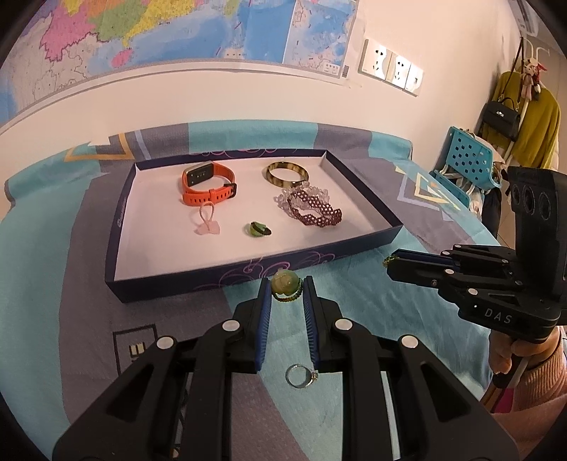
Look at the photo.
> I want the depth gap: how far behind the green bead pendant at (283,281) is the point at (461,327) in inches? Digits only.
1.7
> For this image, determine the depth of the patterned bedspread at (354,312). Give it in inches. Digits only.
6.8
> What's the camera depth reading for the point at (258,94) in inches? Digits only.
13.1
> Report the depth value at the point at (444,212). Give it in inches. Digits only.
13.4
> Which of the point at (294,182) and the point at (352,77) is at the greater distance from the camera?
point at (352,77)
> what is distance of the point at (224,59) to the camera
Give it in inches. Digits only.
10.4
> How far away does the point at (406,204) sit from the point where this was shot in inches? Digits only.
12.8
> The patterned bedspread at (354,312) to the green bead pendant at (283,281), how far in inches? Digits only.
3.5
